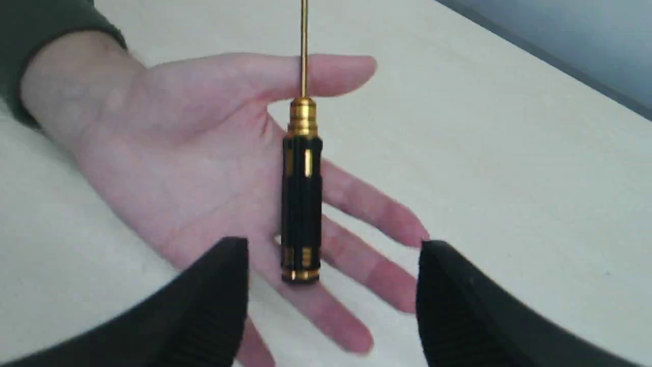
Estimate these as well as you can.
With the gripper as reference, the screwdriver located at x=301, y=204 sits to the left.
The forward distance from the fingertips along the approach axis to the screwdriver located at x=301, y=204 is 7cm.
